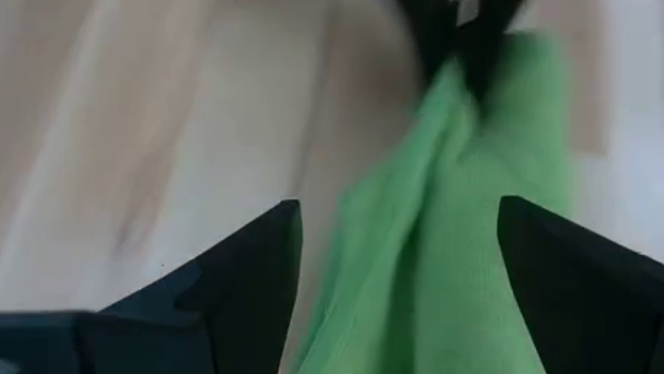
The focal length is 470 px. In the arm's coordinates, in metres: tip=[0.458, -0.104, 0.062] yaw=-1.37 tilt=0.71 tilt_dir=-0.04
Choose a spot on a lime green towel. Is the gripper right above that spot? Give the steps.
Lime green towel: at (419, 331)
Where the gripper would land: (350, 248)
Gap right in the picture: about 0.025 m
Gap up in the picture: about -0.028 m
Picture right, in the arm's axes = (cos(yaw), sin(yaw)) = (cos(-1.37), sin(-1.37)) = (0.199, -0.980)
Picture up, in the arm's axes = (-sin(yaw), cos(yaw)) = (0.980, 0.199)
Move = gap right * picture right + gap up * picture up = 0.025 * (0.199, -0.980) + (-0.028) * (0.980, 0.199) = (-0.022, -0.030) m
New position = tip + move = (0.458, -0.104) + (-0.022, -0.030) = (0.436, -0.134) m
Distance to move = sqrt((-0.022)^2 + (-0.030)^2) = 0.037 m
Lined up (within 0.02 m)? 0.037 >= 0.02, so no
